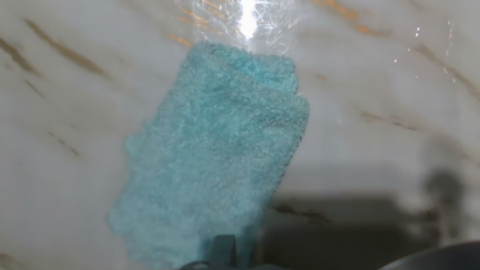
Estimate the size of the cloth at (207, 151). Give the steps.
Actual size ≈ 16.4 cm
Edges: (156, 268), (250, 56)
Size in the image = √((250 − 156)² + (268 − 56)²) = 232 px
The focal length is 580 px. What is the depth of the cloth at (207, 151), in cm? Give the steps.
Distance = focal length × actual size ÷ size in the image = 580 × 16.4 ÷ 232 = 41.0 cm
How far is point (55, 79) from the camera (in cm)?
42.8
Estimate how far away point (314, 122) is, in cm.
42.7
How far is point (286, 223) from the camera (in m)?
0.428
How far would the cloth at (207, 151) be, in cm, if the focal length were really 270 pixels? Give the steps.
Distance = focal length × actual size ÷ size in the image = 270 × 16.4 ÷ 232 = 19.1 cm
